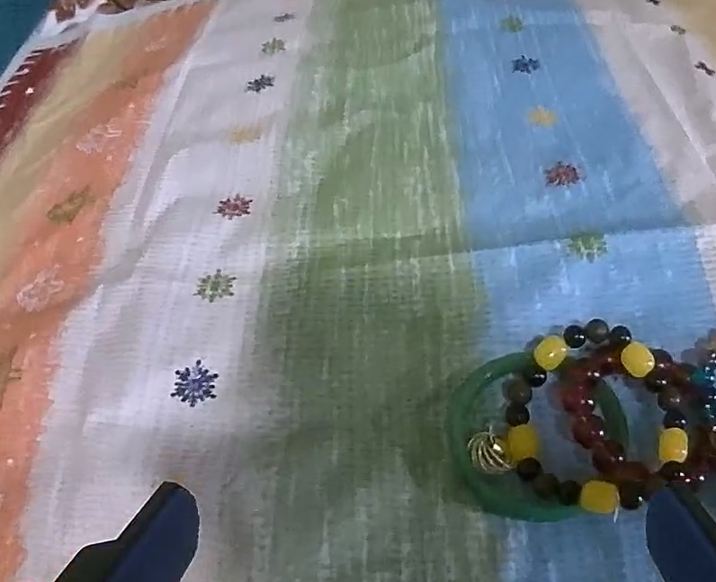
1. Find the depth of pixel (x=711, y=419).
around 180 millimetres
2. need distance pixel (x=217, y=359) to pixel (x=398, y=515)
around 111 millimetres
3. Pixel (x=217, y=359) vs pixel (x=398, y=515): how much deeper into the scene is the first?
around 56 millimetres
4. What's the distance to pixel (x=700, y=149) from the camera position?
around 277 millimetres
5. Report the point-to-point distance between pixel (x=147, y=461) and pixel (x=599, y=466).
around 185 millimetres
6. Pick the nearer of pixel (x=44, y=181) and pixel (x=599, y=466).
pixel (x=599, y=466)
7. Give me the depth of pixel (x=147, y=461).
around 220 millimetres
